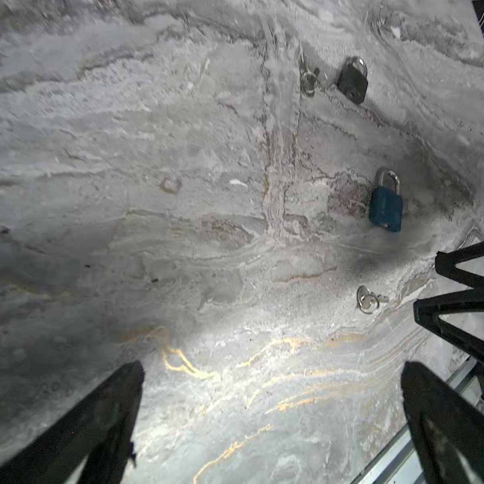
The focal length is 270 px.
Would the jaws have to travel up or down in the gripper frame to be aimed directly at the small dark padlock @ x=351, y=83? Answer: Up.
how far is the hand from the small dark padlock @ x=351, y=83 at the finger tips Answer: Approximately 28.6 cm.
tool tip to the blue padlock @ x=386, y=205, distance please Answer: Approximately 22.7 cm.
